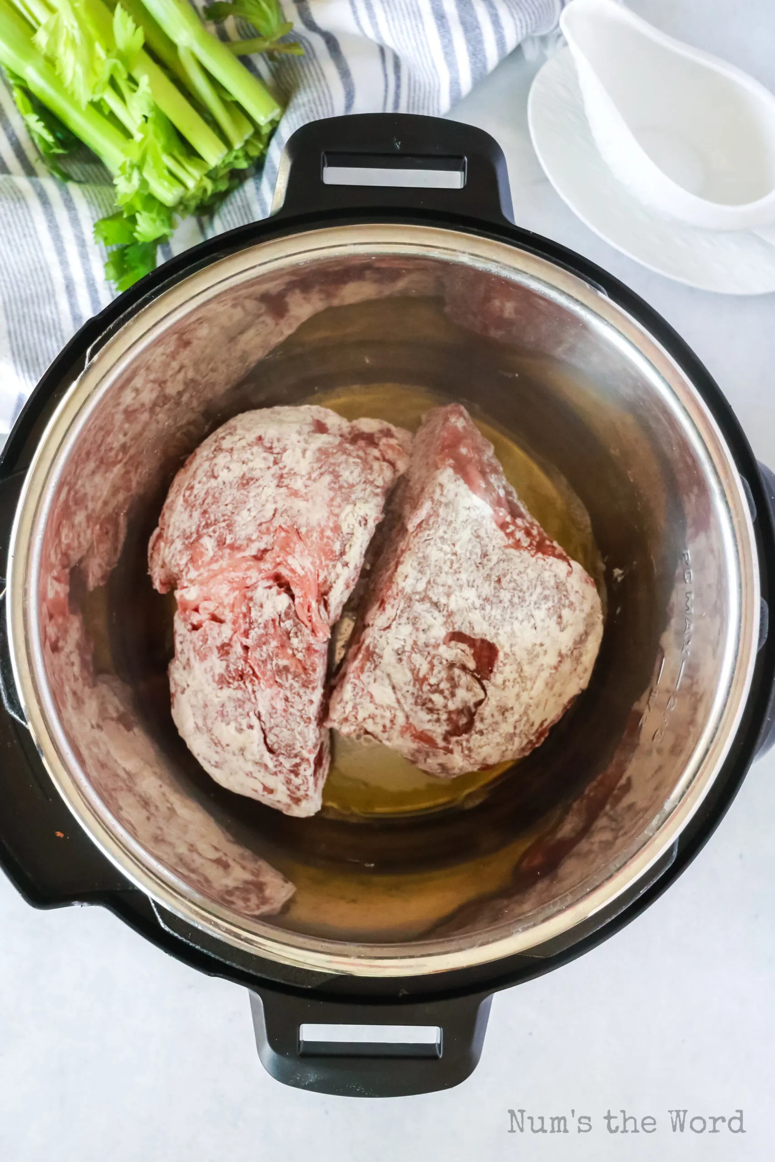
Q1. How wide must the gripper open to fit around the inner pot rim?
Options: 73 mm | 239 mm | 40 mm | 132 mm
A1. 239 mm

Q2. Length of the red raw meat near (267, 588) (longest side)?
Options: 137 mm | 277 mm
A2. 137 mm

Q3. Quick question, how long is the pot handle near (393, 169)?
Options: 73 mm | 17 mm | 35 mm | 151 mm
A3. 73 mm

